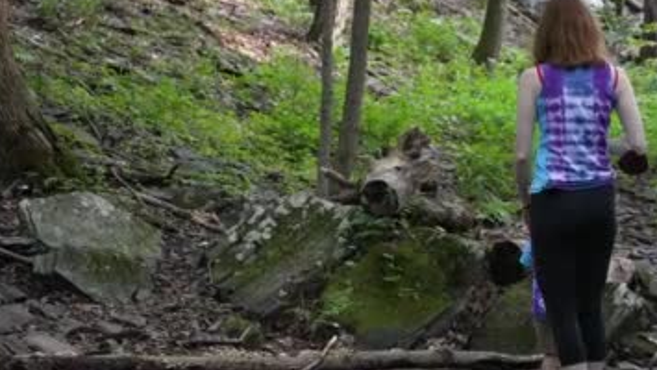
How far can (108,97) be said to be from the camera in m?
11.8

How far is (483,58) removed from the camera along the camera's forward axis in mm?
20663

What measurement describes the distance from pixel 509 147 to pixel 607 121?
30.1 feet

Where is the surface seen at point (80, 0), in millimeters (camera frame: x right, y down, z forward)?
(-3235, -2402, 14905)

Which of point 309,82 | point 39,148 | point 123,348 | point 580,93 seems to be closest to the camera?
point 580,93

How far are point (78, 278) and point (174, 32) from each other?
8956mm

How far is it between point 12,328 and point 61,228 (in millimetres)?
1239

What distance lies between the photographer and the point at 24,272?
753 cm

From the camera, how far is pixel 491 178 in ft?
40.5

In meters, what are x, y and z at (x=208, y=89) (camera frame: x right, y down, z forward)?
(-1.48, -1.17, 14.03)

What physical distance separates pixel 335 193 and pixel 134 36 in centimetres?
640

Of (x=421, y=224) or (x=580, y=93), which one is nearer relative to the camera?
(x=580, y=93)

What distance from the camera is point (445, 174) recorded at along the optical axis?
12.4 meters

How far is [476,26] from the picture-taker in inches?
944

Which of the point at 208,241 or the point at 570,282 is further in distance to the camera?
the point at 208,241

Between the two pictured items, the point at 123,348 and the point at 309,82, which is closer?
the point at 123,348

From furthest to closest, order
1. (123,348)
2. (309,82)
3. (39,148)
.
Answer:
(309,82), (39,148), (123,348)

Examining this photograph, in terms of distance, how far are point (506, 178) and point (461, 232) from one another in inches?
184

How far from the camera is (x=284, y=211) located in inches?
325

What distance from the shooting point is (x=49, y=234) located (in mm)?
7803

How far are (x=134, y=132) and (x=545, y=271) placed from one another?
6.43 metres

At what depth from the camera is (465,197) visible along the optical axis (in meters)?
11.7

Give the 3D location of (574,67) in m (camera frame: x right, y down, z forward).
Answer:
(1.12, -0.53, 5.16)
